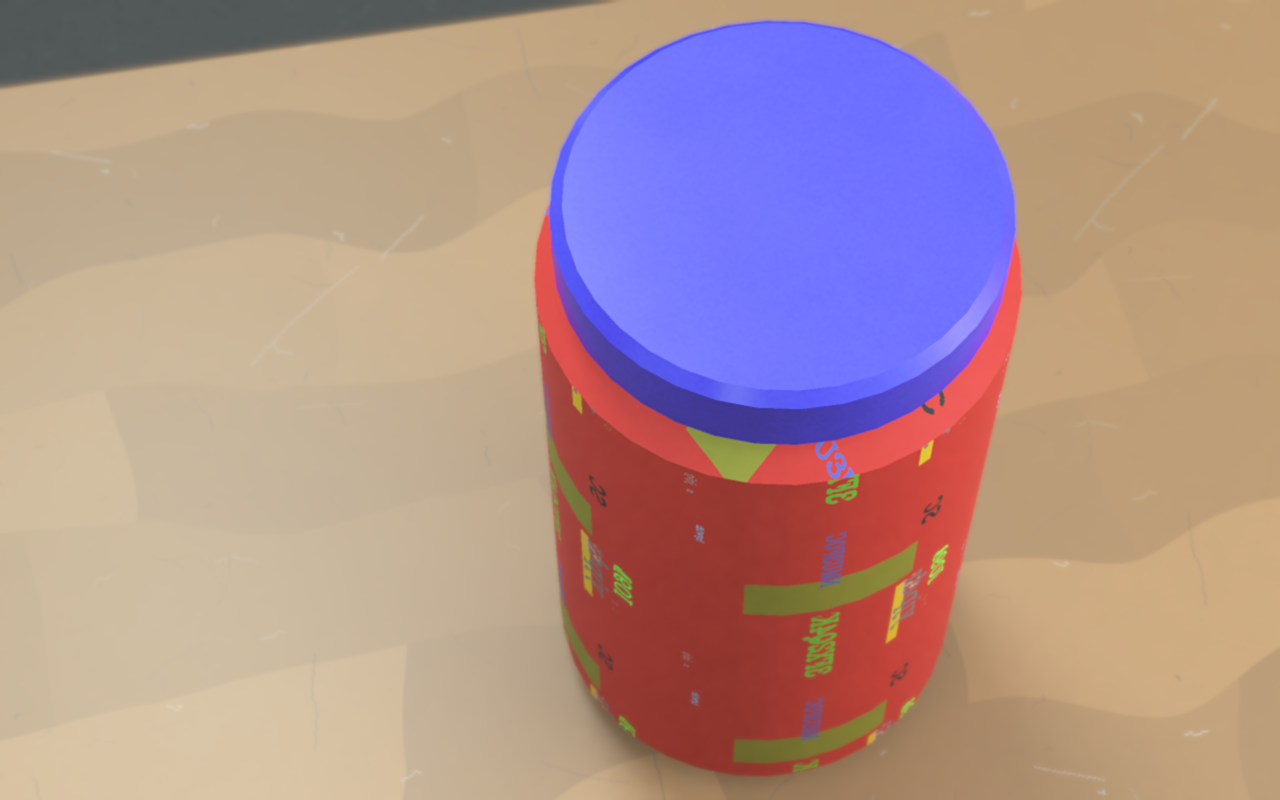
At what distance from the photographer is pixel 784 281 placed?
384 millimetres

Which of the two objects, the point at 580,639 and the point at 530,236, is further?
the point at 530,236

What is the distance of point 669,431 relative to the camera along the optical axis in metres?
0.391

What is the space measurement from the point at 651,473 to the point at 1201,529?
0.173m

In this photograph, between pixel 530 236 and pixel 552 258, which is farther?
pixel 530 236

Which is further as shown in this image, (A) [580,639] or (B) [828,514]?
(A) [580,639]

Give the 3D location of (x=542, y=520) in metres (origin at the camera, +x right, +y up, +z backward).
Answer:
(-0.020, -0.025, -0.530)

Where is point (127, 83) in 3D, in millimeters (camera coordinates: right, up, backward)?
(-117, 72, -586)

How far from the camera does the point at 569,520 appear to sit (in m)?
0.448

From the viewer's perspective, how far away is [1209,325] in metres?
0.552

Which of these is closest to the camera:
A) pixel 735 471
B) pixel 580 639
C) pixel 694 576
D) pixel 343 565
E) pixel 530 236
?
pixel 735 471

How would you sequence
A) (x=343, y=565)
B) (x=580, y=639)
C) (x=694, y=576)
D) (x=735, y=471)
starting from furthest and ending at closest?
(x=343, y=565)
(x=580, y=639)
(x=694, y=576)
(x=735, y=471)

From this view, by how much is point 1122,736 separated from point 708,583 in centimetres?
12.2

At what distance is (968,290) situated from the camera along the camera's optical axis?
15.08 inches

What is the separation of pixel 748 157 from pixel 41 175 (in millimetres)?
234

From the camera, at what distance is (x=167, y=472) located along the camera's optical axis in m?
0.536

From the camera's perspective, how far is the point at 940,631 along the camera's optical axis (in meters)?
0.486

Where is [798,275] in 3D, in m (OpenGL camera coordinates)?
(0.024, 0.019, -0.384)

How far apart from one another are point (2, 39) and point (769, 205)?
142.1 centimetres

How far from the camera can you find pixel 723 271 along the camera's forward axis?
0.385 meters

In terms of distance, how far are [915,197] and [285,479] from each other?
19.1 cm

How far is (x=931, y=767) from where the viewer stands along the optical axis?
502mm

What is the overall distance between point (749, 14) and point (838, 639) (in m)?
0.199
